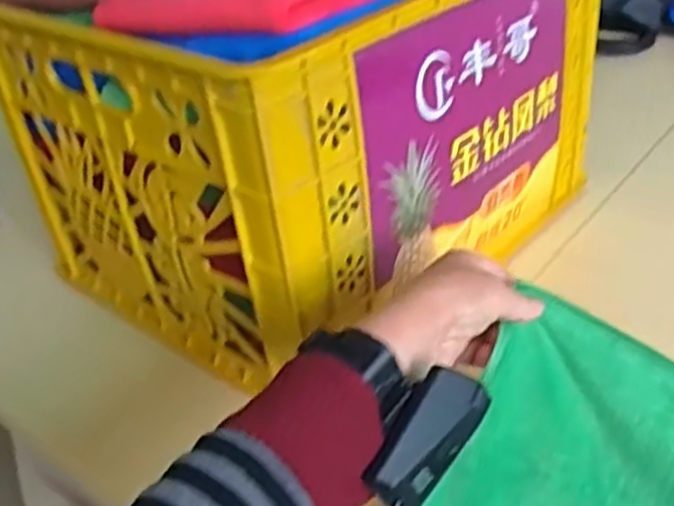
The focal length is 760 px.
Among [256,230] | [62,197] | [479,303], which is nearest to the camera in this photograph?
[479,303]

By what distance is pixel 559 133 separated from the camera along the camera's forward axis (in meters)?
0.763

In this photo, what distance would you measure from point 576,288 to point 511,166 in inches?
5.38

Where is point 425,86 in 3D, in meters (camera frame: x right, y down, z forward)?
(0.065, -0.122, 0.551)

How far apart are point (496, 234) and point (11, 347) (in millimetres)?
809

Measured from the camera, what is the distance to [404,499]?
1.175 ft

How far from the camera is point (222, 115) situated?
0.470 m

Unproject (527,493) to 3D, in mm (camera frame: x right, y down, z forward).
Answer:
(116, 146, 464)

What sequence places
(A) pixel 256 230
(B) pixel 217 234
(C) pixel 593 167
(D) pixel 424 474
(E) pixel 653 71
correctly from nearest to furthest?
(D) pixel 424 474 → (A) pixel 256 230 → (B) pixel 217 234 → (C) pixel 593 167 → (E) pixel 653 71

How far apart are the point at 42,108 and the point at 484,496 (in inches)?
19.71

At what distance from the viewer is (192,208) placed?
562mm

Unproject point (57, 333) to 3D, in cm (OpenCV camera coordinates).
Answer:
(-44.3, 12.8, 124.4)

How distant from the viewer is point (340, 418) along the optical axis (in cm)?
37.1

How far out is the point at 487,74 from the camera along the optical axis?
0.611m

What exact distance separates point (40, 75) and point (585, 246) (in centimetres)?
52.8

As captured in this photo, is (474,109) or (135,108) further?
(474,109)

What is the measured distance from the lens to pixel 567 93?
74.8 centimetres

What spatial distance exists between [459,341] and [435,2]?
258mm

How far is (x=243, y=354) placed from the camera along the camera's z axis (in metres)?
0.655

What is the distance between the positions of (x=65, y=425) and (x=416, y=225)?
3.236ft

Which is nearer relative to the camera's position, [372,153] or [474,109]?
[372,153]

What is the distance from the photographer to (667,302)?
71.6 centimetres

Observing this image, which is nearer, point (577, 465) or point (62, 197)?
point (577, 465)
